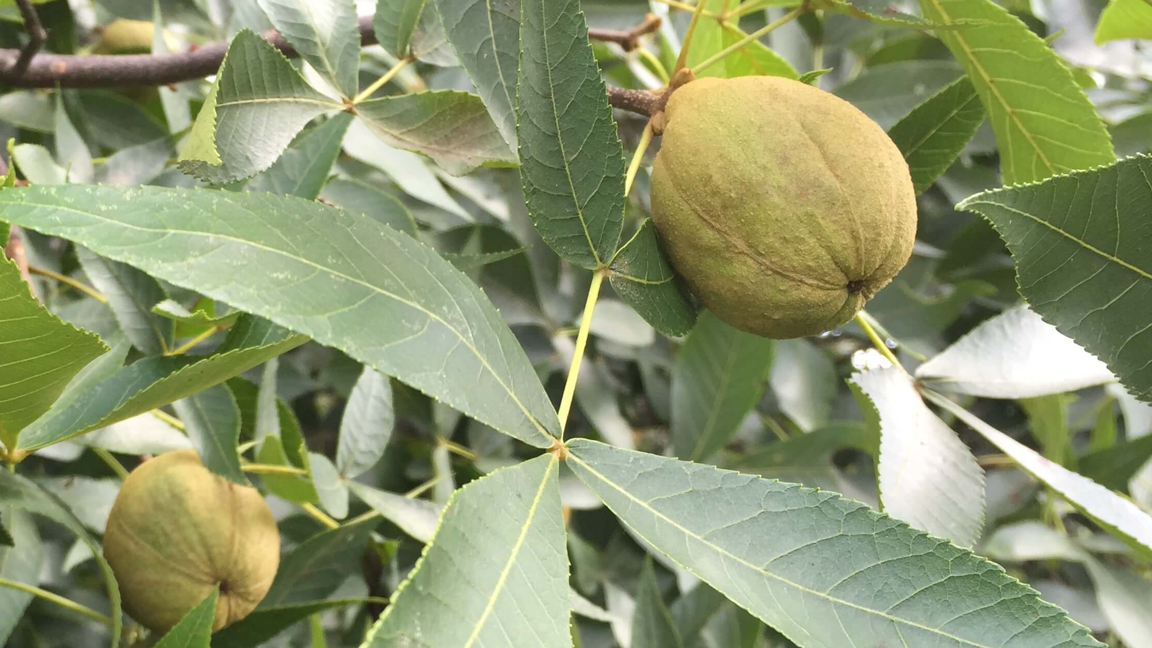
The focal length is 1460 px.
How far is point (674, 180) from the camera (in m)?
0.245
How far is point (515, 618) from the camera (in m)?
0.197
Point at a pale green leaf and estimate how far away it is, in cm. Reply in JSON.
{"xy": [863, 585], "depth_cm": 21.0}
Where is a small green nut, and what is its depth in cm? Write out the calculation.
Pixel: (779, 204)
Edges: (668, 100), (873, 291)
Size in the image = sqrt((873 - 668)^2 + (291 - 100)^2) = 280 px
Real size: about 4.6 cm
Depth = focal length * real size / size in the image = 1460 * 4.6 / 280 = 24.0 cm
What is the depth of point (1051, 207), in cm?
23.6
